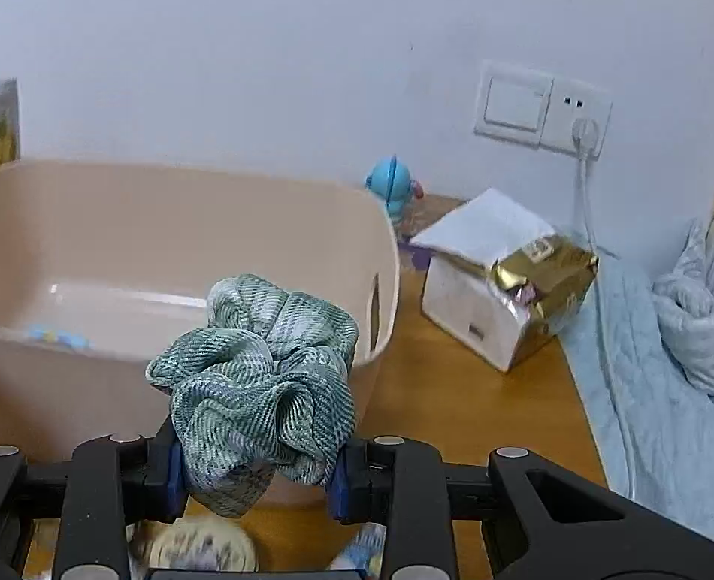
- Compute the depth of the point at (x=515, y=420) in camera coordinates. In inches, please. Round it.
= 15
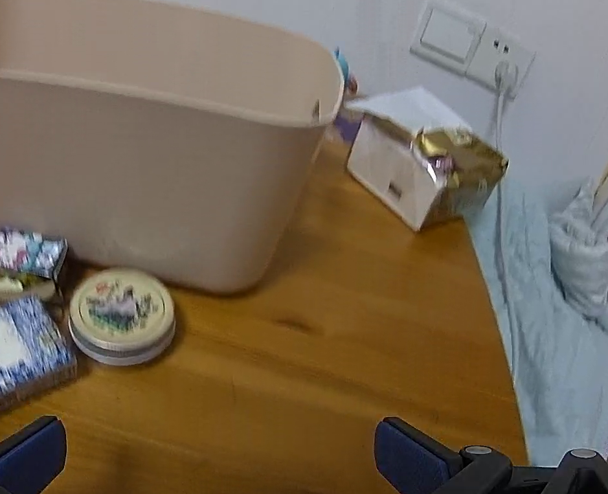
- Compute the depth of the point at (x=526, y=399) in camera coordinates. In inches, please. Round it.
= 16
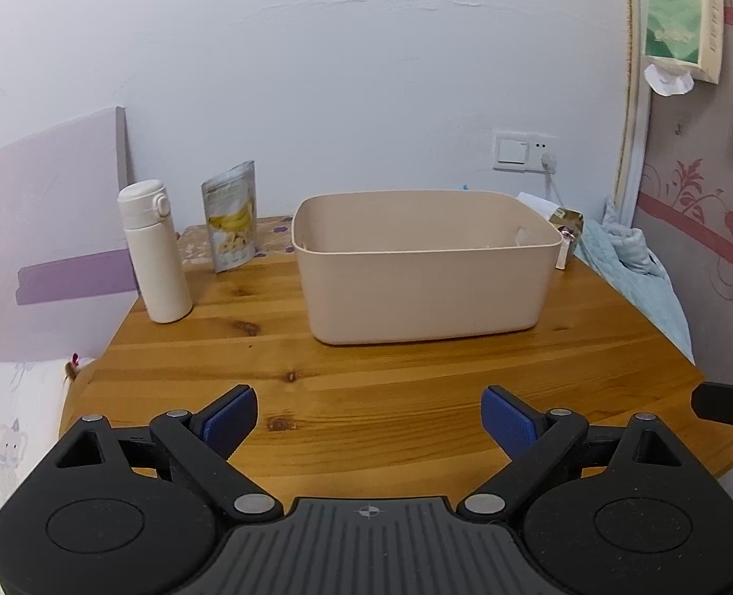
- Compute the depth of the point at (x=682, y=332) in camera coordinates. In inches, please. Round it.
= 22
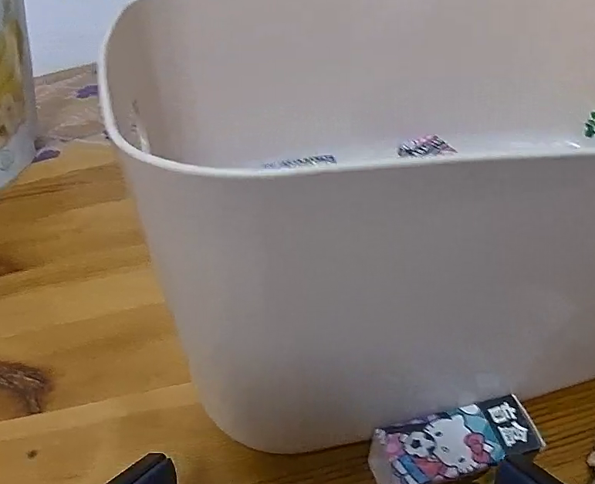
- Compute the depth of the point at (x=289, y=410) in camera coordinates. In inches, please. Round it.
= 6
